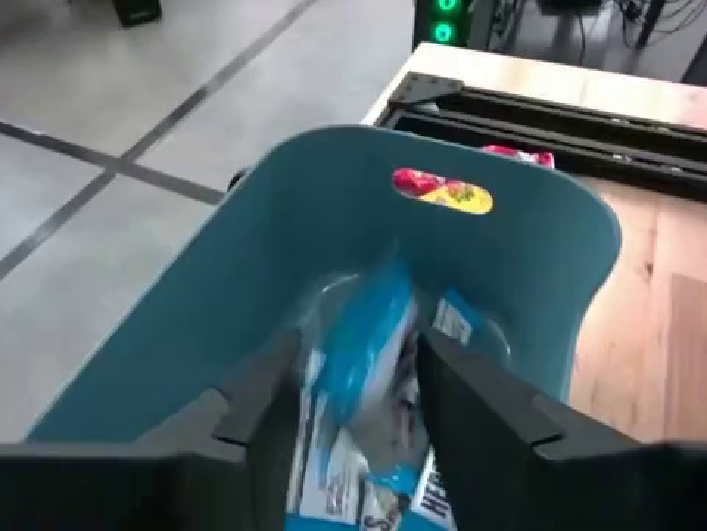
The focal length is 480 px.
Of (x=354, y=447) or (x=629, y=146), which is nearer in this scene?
(x=354, y=447)

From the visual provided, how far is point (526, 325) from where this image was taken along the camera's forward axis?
300 millimetres

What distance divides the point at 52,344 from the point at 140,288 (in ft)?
0.950

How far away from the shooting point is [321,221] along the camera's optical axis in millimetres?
311

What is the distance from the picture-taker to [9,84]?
7.568ft

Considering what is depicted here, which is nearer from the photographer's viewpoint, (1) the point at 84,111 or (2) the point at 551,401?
(2) the point at 551,401

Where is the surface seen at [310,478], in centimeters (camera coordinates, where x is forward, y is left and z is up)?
(25.1, 2.3, -11.3)

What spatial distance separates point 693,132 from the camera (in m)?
0.436

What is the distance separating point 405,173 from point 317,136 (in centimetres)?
5.7

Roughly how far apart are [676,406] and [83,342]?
1411 mm

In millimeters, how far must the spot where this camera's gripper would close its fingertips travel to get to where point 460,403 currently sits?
33

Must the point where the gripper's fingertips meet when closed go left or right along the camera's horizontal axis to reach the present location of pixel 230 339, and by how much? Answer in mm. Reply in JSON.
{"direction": "left", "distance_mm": 74}

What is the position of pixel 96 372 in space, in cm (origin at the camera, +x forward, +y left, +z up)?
(19.0, 10.7, -4.4)

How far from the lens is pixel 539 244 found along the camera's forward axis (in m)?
0.269

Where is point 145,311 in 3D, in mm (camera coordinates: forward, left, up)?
(207, 94, -21)

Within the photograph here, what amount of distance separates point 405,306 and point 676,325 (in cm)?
18.3

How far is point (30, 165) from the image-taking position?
187.0cm

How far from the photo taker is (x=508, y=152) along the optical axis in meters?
0.437

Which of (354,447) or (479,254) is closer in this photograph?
(354,447)

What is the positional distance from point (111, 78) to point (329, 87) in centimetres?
111.8

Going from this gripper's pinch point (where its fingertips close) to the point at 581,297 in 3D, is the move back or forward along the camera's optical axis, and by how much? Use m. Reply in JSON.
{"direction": "forward", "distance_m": 0.130}

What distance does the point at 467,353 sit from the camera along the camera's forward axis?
0.091 meters

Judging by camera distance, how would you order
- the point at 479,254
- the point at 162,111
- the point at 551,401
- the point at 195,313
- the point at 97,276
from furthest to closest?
the point at 162,111
the point at 97,276
the point at 479,254
the point at 195,313
the point at 551,401

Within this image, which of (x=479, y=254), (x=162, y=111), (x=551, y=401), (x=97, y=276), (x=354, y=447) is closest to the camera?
(x=551, y=401)

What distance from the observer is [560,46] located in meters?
2.166

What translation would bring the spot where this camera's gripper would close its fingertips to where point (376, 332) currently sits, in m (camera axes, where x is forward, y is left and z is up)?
(0.193, -0.011, -0.022)

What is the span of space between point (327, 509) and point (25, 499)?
237 mm
